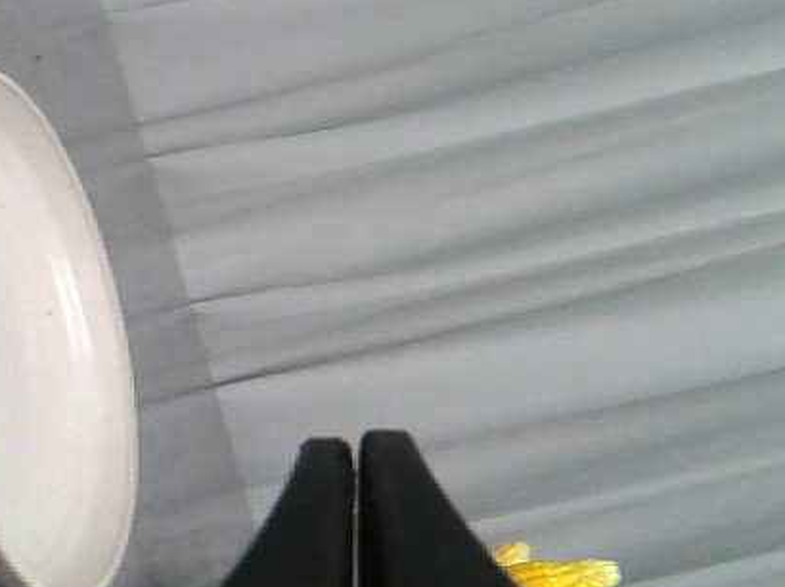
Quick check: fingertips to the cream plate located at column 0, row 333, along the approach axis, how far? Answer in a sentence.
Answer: The fingertips would draw even with the cream plate located at column 0, row 333 after a forward move of 0.236m.
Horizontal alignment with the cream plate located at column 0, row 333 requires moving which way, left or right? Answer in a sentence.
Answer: Relative to the gripper, the cream plate located at column 0, row 333 is on the left.
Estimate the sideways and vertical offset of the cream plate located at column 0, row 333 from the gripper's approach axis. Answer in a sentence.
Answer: The sideways and vertical offset from the gripper's axis to the cream plate located at column 0, row 333 is 0.133m to the left and 0.091m down.
